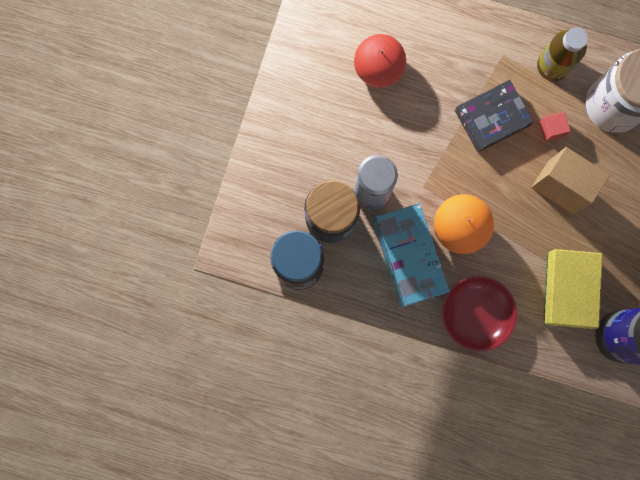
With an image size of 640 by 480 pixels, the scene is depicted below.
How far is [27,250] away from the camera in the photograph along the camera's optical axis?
208.3 cm

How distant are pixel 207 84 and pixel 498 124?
107.6cm

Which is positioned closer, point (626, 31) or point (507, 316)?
point (507, 316)

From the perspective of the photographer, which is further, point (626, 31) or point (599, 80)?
point (626, 31)

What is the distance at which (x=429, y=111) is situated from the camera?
126.3 cm

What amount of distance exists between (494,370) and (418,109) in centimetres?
97.5

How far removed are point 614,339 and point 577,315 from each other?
2.53 inches

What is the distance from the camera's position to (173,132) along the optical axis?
2.12 meters

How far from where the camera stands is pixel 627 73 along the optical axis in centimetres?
112.9

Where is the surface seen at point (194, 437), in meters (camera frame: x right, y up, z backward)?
(-0.300, -0.473, -2.028)

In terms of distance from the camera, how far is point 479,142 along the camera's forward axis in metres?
1.23

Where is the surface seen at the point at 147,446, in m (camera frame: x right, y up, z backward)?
(-0.412, -0.493, -2.025)

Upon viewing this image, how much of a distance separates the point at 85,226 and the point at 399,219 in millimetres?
1145

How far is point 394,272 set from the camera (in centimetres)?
116.7

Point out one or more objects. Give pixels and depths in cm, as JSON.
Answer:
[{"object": "bowl", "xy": [479, 313], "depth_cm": 122.2}, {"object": "jar", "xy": [331, 211], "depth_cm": 114.1}]

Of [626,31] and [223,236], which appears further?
[626,31]

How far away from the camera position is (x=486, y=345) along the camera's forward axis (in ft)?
3.95

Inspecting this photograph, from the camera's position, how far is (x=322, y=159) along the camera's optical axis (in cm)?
125.4
